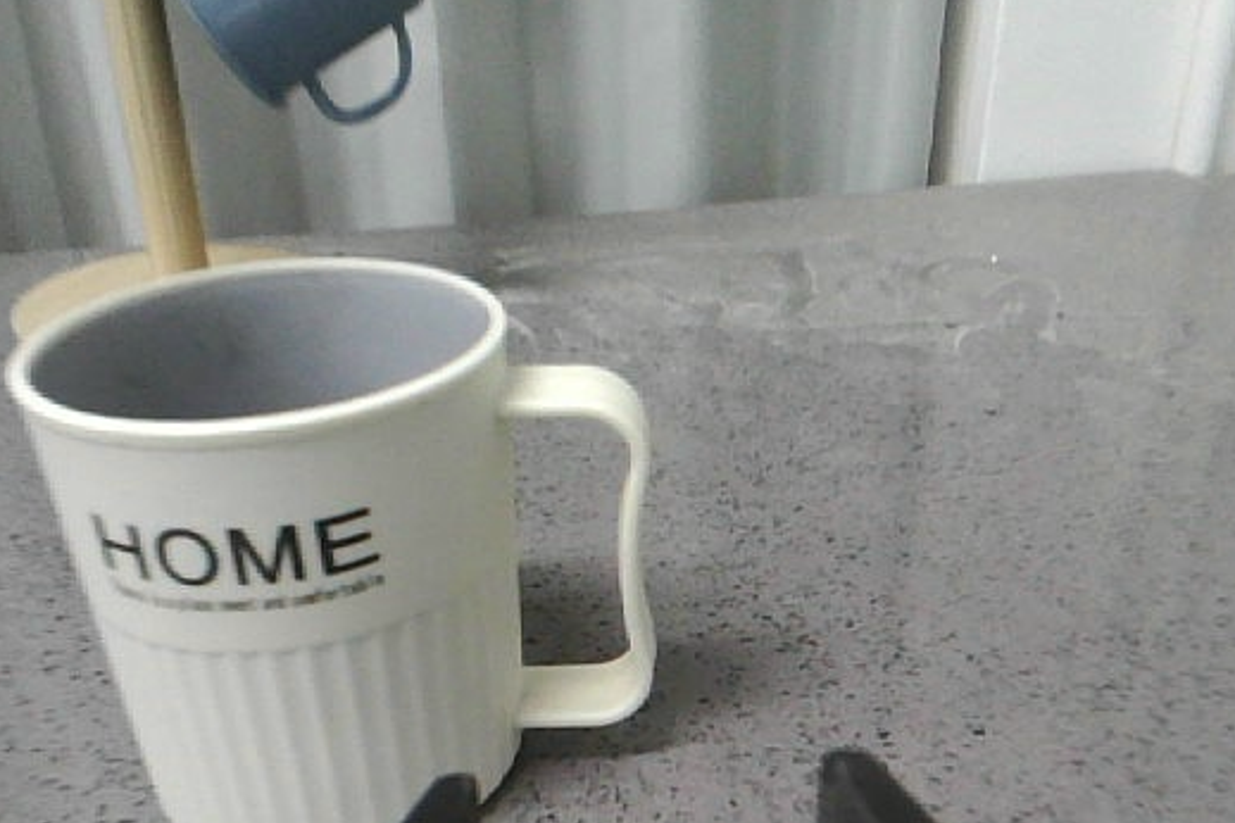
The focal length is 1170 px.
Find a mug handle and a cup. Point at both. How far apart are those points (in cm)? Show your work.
Mug handle: at (567, 693), depth ≈ 25.0 cm
Cup: at (270, 438), depth ≈ 17.6 cm
Offset in the image plane ≈ 6.3 cm
Depth offset = 25.0 - 17.6 = 7.4 cm
Straight-line distance = √(offset in the image plane² + depth offset²) = √(6.3² + 7.4²) = 9.7 cm
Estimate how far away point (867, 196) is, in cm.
64.4
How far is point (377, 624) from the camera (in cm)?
20.0
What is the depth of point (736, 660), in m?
0.282
